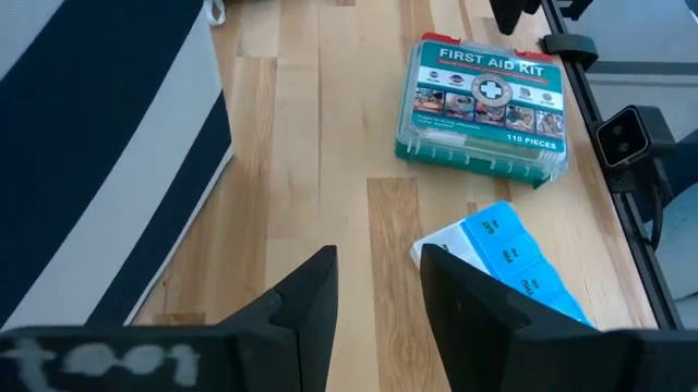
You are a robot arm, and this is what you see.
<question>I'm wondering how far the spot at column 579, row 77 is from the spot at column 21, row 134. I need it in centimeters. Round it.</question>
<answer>about 48 cm</answer>
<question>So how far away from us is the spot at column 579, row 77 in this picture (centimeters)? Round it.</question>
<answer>about 40 cm</answer>
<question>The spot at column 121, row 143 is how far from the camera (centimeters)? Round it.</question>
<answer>about 17 cm</answer>
